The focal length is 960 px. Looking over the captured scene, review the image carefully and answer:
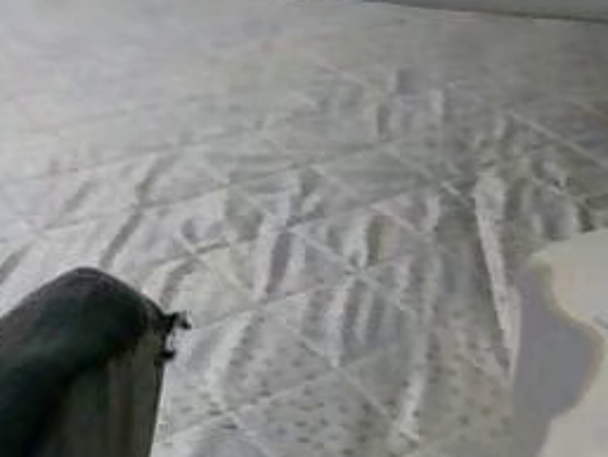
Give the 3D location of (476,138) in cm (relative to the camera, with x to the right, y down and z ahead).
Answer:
(18.9, -9.7, 104.3)

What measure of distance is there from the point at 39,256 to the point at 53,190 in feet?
0.361

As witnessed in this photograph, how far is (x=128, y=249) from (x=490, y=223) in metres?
0.330

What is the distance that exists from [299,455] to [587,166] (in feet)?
1.705

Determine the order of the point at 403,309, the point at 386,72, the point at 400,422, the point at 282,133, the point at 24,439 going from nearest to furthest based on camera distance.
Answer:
the point at 24,439 < the point at 400,422 < the point at 403,309 < the point at 282,133 < the point at 386,72

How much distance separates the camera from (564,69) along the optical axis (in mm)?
1219

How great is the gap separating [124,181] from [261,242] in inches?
6.59

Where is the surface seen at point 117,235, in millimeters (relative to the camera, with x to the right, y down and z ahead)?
(-161, 7, 859)

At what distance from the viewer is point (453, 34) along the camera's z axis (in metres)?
1.311

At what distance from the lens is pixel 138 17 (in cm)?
131.5

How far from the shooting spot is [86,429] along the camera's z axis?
81mm

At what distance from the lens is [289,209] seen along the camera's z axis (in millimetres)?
905

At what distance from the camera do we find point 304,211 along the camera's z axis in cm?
90.2

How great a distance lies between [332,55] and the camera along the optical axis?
1.231 m

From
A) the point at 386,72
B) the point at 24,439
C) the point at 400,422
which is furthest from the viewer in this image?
the point at 386,72

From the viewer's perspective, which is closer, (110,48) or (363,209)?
(363,209)

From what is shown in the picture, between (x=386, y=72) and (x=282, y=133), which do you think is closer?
(x=282, y=133)

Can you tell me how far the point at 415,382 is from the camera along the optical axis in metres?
0.703

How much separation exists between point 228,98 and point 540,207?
15.13 inches

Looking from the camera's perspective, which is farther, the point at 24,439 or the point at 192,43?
the point at 192,43

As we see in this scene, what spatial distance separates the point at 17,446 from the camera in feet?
0.227

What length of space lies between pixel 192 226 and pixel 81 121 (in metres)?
0.238

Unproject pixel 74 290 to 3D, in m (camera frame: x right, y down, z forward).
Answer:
(-0.021, 0.006, 0.092)
